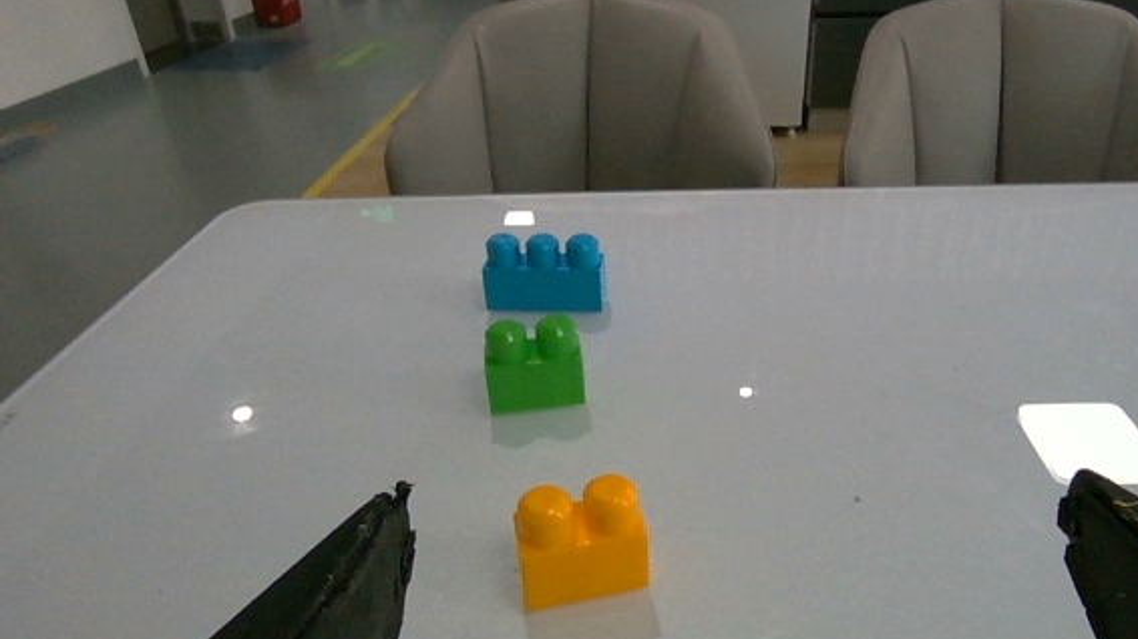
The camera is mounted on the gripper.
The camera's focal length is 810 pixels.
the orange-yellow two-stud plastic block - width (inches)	2.4
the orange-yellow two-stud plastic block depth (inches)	15.1
